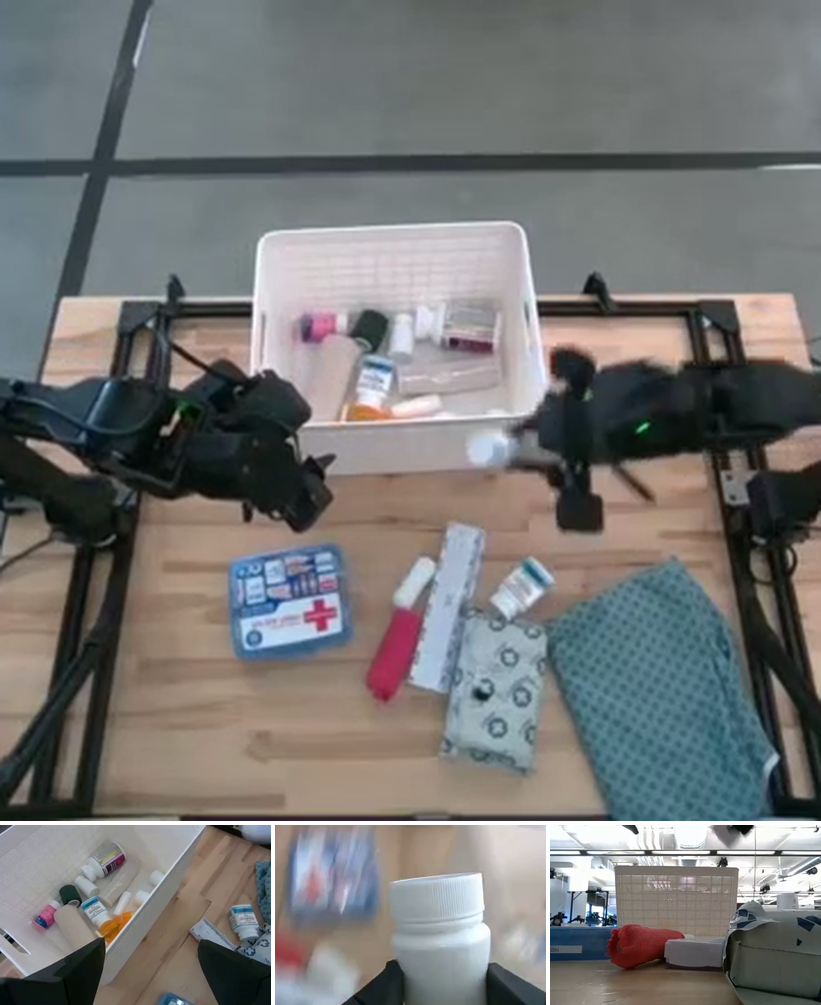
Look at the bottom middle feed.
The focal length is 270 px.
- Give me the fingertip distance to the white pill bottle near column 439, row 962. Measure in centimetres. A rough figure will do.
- ~2 cm
